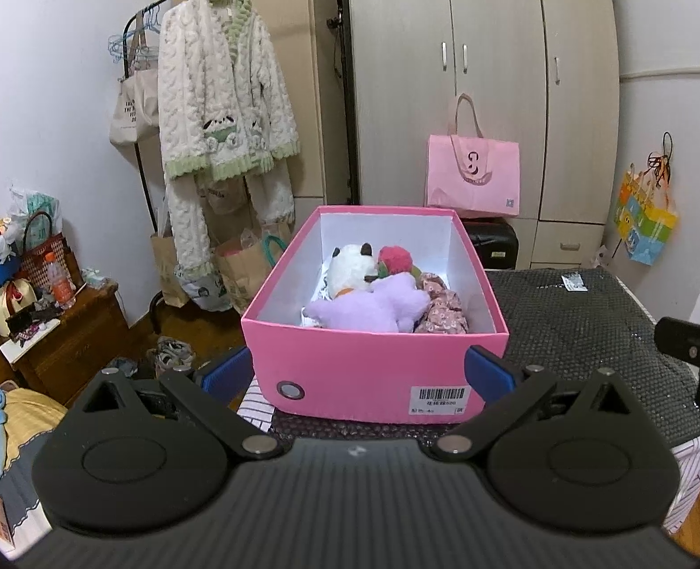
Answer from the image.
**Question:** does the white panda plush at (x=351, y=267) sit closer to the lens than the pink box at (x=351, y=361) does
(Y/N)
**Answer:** N

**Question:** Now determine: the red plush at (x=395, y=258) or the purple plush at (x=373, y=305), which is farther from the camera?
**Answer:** The red plush

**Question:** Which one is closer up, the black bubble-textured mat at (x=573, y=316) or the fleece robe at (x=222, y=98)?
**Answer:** The black bubble-textured mat

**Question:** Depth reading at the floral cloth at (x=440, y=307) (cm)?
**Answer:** 33.5 centimeters

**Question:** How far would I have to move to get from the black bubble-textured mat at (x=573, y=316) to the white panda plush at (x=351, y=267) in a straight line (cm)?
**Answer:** 32.2 centimeters

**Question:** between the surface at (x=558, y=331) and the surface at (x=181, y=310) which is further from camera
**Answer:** The surface at (x=181, y=310)

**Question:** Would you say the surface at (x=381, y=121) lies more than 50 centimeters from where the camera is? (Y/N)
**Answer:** Y

